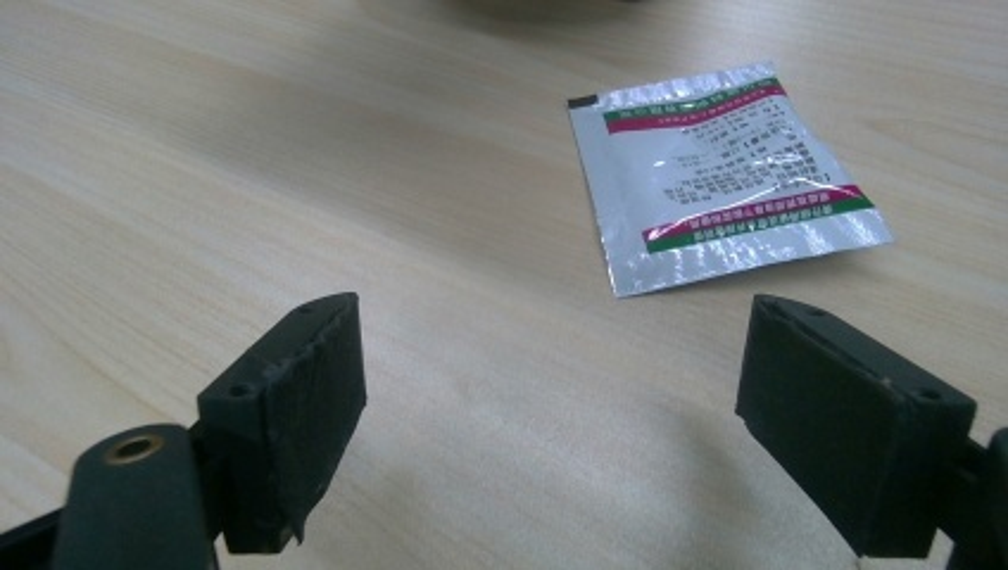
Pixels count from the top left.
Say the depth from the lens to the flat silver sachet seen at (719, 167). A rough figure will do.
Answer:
15 cm
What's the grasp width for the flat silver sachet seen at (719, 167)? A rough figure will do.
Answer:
6 cm
